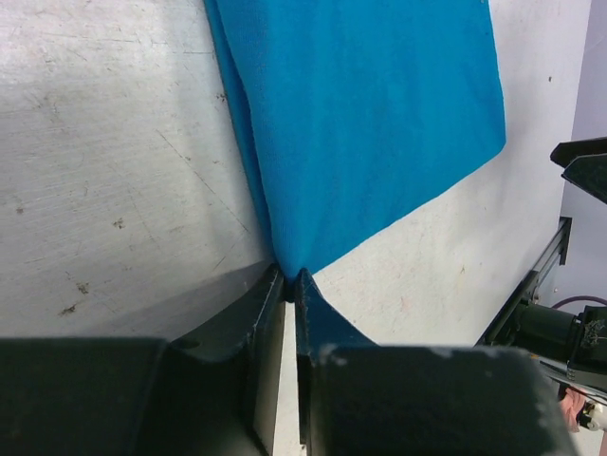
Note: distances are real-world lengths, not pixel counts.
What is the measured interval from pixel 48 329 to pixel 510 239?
441 millimetres

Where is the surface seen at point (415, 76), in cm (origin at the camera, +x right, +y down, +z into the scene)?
(6.2, -8.4, 20.0)

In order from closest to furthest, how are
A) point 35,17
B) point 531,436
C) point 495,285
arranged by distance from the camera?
1. point 531,436
2. point 35,17
3. point 495,285

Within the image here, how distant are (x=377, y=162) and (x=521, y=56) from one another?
9.96 inches

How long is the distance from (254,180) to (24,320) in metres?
0.079

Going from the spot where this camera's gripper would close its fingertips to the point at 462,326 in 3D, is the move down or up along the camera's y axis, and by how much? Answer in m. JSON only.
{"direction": "down", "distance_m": 0.070}

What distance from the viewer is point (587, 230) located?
0.661 m

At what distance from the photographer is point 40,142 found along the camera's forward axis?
0.088m

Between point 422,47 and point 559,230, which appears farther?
point 559,230

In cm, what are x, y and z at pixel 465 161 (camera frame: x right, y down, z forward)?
(11.2, -4.8, 25.4)

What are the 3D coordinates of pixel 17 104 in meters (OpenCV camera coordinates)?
(-0.064, -0.029, 0.083)

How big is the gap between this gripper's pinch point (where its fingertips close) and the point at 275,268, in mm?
12

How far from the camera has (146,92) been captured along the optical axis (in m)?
0.103

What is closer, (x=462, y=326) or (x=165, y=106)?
(x=165, y=106)

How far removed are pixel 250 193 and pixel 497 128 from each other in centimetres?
22.8

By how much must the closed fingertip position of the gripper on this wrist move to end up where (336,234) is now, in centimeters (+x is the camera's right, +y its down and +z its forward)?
(2.0, -1.6, 1.7)

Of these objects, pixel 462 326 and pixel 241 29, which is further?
pixel 462 326

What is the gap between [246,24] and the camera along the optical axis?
118 mm

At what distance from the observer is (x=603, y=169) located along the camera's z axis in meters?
0.210

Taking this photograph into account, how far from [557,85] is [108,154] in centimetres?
53.0

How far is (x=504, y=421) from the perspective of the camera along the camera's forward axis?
29mm

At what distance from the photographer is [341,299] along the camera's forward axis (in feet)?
0.627

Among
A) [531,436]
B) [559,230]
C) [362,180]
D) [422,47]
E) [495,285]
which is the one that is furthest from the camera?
[559,230]

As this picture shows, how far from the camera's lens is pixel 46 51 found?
8.6 centimetres

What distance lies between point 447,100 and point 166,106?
0.181m

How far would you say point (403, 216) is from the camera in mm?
210

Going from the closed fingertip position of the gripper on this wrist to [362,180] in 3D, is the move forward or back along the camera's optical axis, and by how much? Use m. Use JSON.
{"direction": "forward", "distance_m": 0.025}
